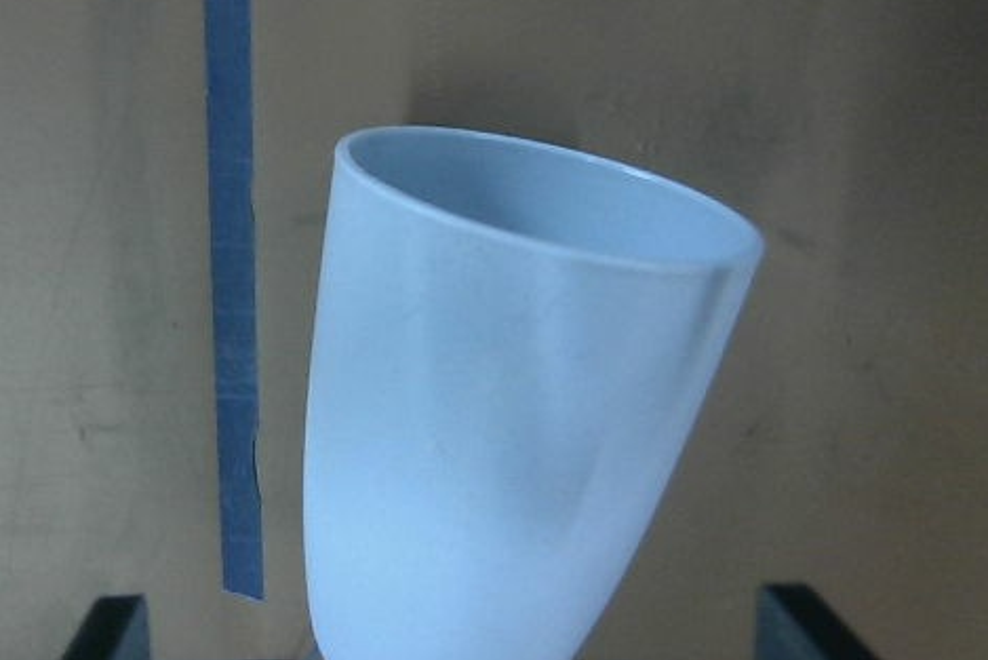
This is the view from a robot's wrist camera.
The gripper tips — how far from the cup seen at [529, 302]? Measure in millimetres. Approx. 54 mm.
